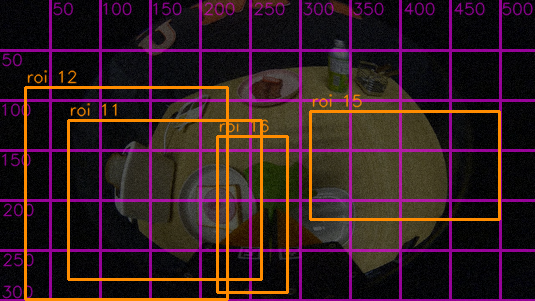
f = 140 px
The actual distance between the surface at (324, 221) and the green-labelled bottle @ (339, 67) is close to 384 millimeters.
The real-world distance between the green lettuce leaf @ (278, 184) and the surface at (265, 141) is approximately 173 millimeters.
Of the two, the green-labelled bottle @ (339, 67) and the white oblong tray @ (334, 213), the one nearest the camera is the white oblong tray.
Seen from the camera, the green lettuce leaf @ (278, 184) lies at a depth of 160 millimeters.
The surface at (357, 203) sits 205 millimeters from the camera.
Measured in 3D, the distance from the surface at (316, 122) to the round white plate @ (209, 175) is 286 millimeters.
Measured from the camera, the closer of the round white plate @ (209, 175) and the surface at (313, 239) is the surface at (313, 239).
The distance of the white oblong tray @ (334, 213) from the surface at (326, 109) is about 273 millimeters.
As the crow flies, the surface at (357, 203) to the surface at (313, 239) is 180 millimeters.
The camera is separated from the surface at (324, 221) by 200 millimeters.
